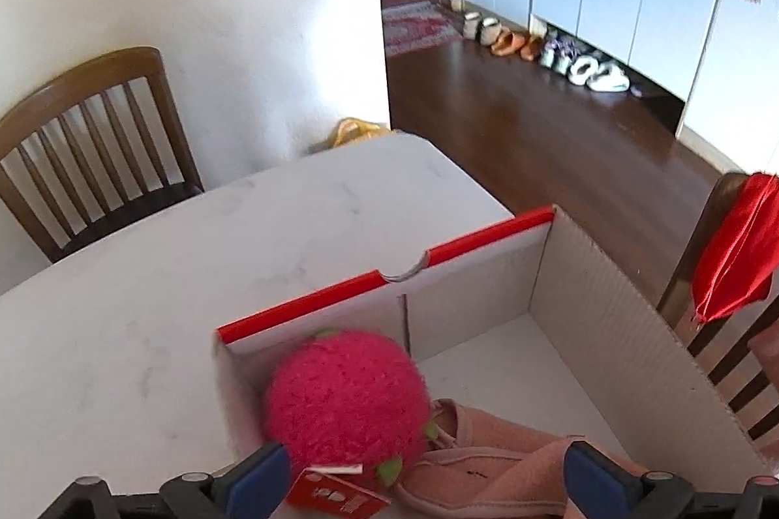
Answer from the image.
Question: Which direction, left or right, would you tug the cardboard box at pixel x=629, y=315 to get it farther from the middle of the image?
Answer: right

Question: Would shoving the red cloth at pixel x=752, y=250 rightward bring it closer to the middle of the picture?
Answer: no

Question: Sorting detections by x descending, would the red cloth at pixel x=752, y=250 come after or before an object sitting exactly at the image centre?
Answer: before

